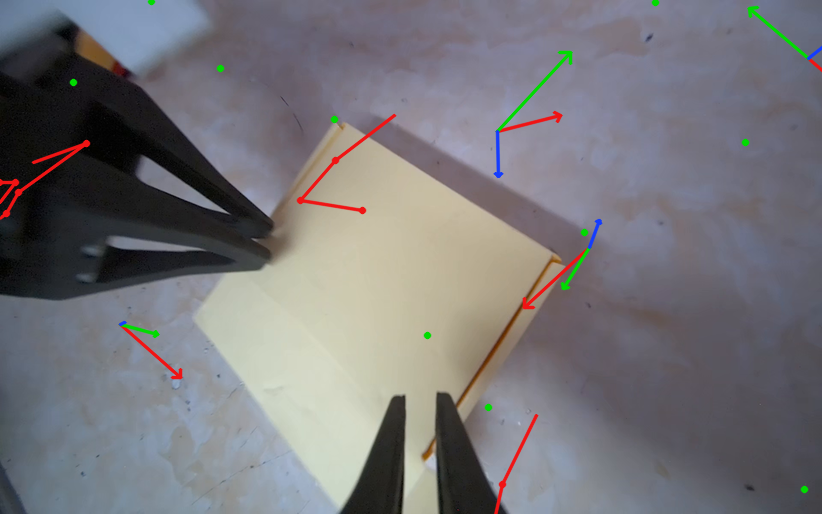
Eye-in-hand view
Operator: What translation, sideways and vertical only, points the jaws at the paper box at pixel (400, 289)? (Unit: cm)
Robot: left: 0.6 / up: 0.8
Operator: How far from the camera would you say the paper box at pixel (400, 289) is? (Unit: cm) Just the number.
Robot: 14.2
